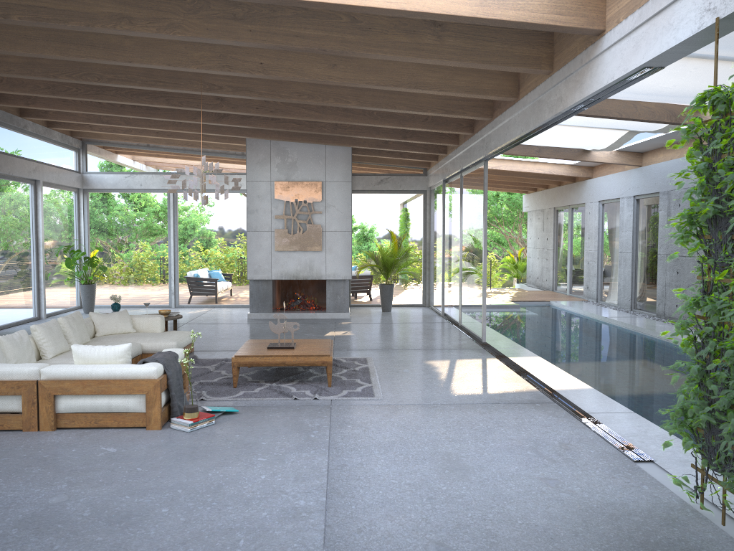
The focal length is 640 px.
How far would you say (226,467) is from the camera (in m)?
4.36

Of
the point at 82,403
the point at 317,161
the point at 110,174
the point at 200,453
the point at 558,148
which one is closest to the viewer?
the point at 200,453

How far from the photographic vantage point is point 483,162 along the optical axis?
954 centimetres

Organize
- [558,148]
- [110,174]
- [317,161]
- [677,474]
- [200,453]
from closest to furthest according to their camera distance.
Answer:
[677,474] → [200,453] → [317,161] → [558,148] → [110,174]

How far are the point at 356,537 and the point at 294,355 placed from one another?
11.3 feet

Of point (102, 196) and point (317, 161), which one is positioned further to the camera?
point (102, 196)

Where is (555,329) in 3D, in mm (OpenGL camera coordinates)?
(3407, -976, -11465)

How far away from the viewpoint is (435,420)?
5.49 metres

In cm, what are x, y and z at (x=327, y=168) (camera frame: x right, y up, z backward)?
(-76, 207, -1235)

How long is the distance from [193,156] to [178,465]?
11015 millimetres

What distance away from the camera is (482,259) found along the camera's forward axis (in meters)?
9.60

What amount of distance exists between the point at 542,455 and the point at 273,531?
2149mm

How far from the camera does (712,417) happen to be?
3288mm

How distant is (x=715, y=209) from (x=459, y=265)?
26.8 ft

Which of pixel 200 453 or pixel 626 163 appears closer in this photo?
pixel 200 453

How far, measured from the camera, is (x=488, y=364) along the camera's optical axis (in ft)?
26.0

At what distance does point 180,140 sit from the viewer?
13.7 metres

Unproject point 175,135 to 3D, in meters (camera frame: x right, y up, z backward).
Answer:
(-3.80, 2.78, -12.65)

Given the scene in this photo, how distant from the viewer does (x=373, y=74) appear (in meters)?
7.05

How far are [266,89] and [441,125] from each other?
8.98 feet

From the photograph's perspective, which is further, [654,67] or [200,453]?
[200,453]

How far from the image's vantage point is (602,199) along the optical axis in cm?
1523

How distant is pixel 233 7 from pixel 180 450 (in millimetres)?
3897
